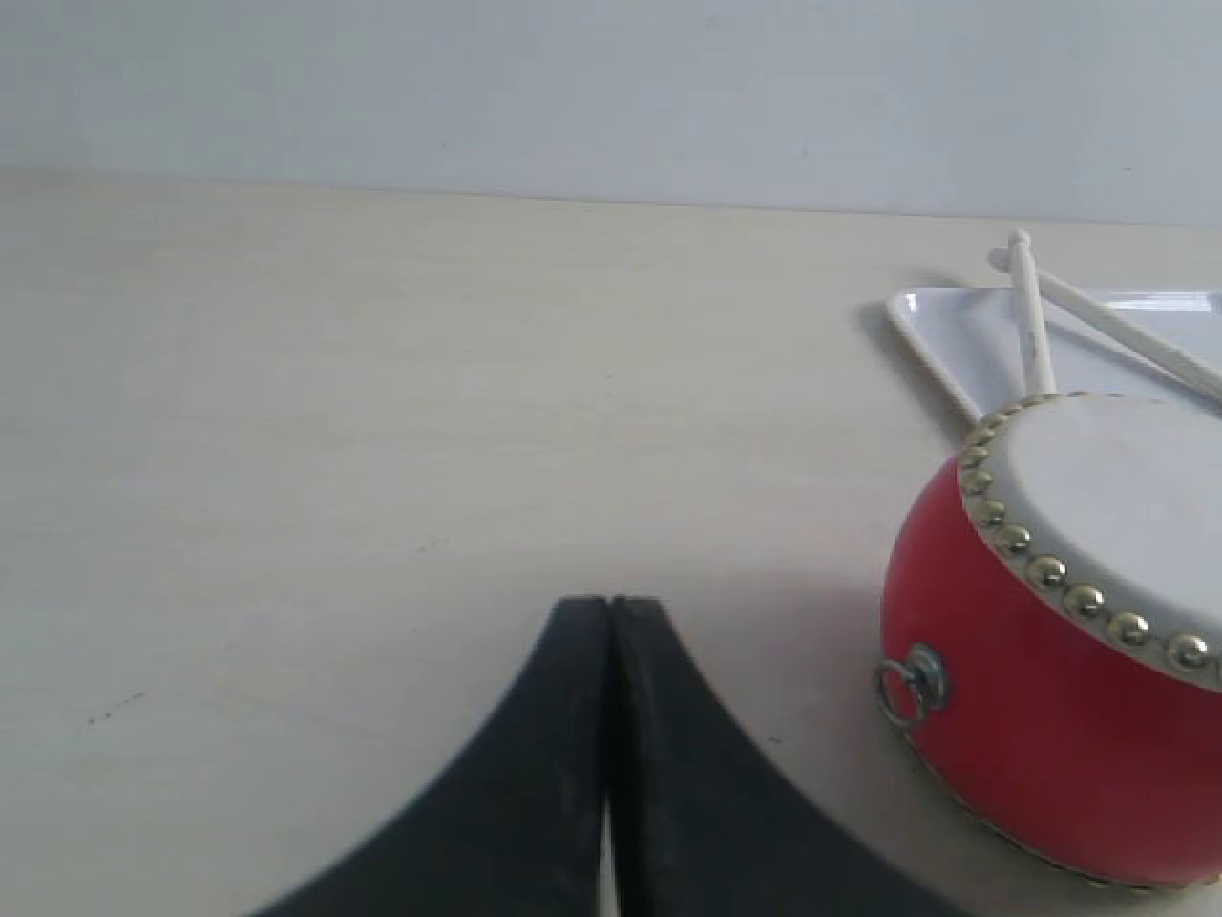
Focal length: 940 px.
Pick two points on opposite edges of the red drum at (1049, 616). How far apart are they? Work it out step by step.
Real span ~ 13.8 cm
Endpoints: (1049, 396), (1049, 858)
Span in pixels = 858 - 396 = 462 px
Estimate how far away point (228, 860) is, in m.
0.27
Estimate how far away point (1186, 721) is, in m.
0.23
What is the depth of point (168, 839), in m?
0.27
